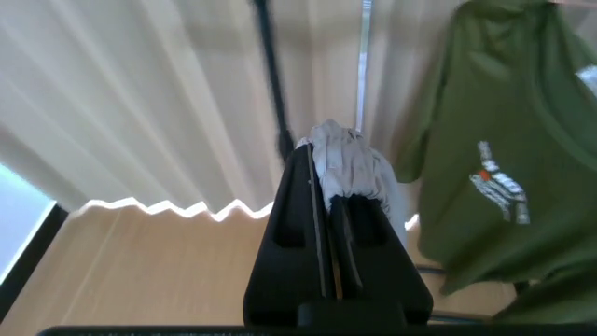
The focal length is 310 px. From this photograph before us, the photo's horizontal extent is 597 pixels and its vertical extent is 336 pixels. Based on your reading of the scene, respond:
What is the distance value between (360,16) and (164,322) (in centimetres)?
119.6

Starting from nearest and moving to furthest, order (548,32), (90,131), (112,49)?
(548,32) → (112,49) → (90,131)

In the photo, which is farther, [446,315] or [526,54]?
[446,315]

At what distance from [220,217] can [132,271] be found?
1.360 feet

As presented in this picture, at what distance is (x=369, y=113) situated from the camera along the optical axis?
2.273ft

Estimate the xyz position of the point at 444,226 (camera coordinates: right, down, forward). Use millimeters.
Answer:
(303, 118, 625)

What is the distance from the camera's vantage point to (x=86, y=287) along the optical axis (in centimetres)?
123.4

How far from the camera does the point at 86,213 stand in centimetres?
145.1

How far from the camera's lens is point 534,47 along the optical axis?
30.7 centimetres

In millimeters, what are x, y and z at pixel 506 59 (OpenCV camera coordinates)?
(243, -128, 348)

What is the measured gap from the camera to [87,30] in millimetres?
628

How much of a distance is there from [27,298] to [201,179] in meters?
0.94

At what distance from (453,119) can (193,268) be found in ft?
3.65

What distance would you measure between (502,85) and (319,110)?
400 mm

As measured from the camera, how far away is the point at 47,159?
3.839ft

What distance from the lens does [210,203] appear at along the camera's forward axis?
125.6 cm

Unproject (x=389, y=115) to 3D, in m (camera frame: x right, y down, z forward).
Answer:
(0.207, -0.122, 0.685)

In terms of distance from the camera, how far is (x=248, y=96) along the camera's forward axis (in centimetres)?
70.3

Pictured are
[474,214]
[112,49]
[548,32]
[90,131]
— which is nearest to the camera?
[548,32]

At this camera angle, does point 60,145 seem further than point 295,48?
Yes

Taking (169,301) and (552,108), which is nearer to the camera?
(552,108)

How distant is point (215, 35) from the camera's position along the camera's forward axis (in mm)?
589

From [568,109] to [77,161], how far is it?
1384 mm
